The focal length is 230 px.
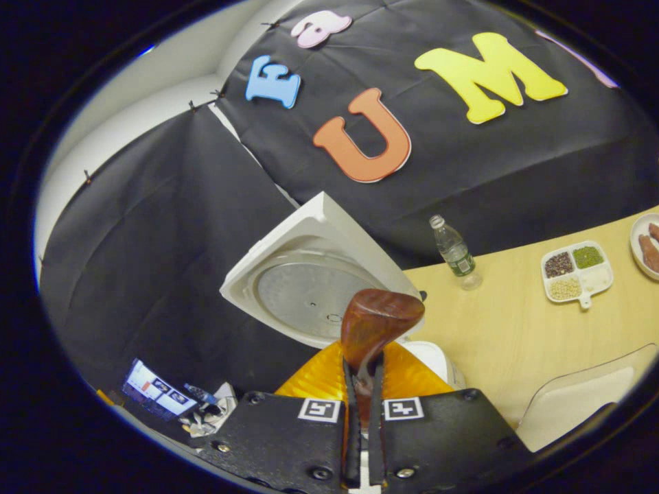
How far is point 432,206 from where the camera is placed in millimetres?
631

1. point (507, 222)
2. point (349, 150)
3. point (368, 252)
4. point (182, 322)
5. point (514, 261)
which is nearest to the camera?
point (368, 252)

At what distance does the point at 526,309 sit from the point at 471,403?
1.384 feet

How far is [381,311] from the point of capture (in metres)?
0.09

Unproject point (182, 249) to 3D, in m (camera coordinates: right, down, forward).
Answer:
(-0.722, 0.009, 0.901)

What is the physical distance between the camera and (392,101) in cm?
51.1

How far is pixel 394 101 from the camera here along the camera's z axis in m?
0.51

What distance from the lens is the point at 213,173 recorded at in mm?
800

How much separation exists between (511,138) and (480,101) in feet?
0.47

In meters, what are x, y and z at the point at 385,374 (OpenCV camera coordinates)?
(0.025, 0.072, 0.089)

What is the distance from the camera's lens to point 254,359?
89.3cm

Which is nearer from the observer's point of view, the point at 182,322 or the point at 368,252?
the point at 368,252

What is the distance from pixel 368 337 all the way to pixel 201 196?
40.74 inches

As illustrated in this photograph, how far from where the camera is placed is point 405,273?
77.6 cm

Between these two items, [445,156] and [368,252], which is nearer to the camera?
[368,252]

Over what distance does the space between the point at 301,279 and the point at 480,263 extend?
1.761 ft

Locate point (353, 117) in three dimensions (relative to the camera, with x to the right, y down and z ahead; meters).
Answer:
(0.062, -0.492, 0.616)

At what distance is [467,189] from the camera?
52.6 centimetres

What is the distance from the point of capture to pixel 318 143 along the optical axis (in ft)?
2.47

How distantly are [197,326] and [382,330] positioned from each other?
1.07 m

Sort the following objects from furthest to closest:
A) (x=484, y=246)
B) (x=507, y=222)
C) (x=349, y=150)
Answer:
(x=349, y=150) → (x=484, y=246) → (x=507, y=222)

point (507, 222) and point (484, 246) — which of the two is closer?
point (507, 222)

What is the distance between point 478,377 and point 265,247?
412mm
